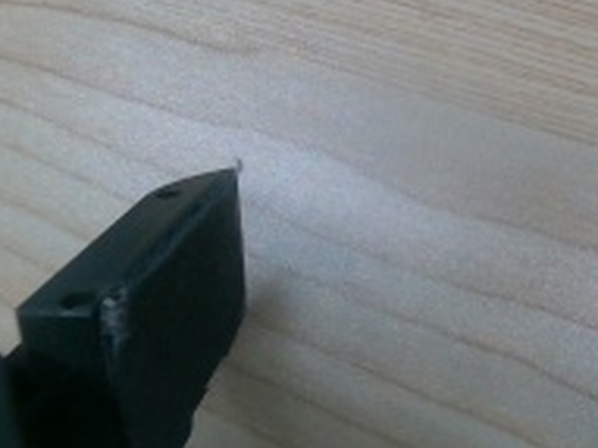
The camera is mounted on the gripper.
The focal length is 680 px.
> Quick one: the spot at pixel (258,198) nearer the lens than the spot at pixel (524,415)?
no
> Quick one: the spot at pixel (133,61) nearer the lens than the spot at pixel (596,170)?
no
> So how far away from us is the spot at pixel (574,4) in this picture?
12.0 centimetres
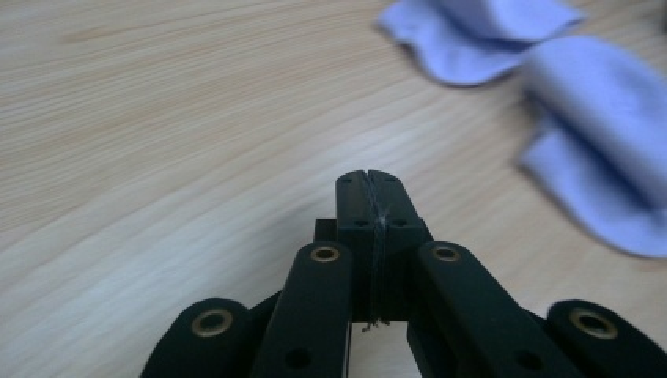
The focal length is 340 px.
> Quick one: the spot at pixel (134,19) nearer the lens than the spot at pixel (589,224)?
no
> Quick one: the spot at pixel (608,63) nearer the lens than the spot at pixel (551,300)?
no
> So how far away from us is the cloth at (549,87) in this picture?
15.1 centimetres
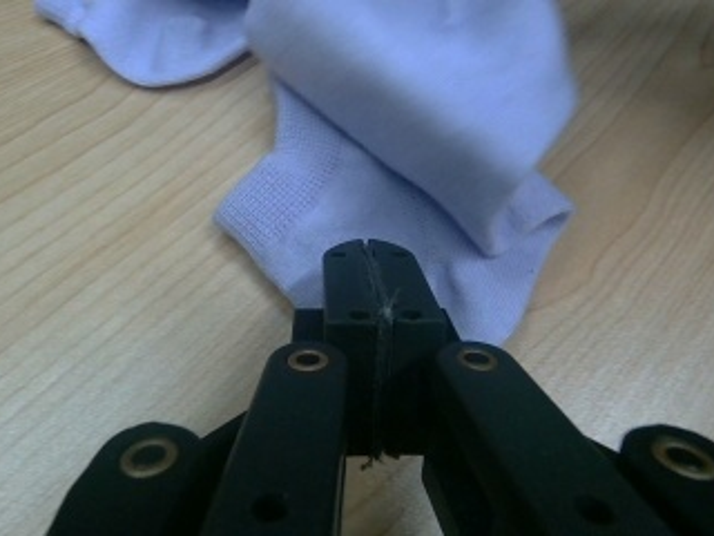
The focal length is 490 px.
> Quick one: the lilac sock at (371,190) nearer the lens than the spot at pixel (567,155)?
yes
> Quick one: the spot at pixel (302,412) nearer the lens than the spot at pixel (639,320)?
yes
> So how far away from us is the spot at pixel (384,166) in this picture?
11.7 centimetres
